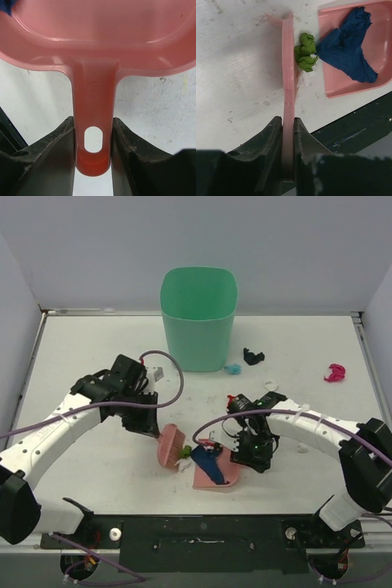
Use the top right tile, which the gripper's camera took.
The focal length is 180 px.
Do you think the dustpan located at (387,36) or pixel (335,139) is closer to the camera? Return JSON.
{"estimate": "dustpan located at (387,36)"}

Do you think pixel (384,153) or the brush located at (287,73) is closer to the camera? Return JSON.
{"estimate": "brush located at (287,73)"}

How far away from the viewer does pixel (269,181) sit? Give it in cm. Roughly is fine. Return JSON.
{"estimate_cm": 7}

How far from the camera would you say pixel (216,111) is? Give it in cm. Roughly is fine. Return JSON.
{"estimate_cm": 26}

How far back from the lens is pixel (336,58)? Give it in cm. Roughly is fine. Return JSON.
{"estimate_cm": 28}

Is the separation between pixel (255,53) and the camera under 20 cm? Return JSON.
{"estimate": false}

